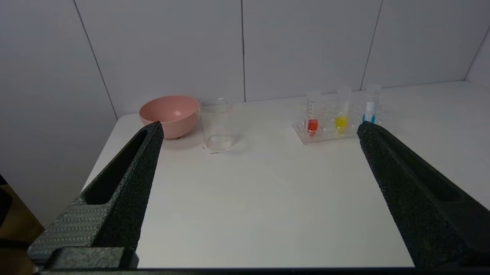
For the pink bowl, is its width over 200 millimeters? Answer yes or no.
No.
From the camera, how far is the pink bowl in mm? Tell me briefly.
The camera depth at the pink bowl is 675 millimeters.
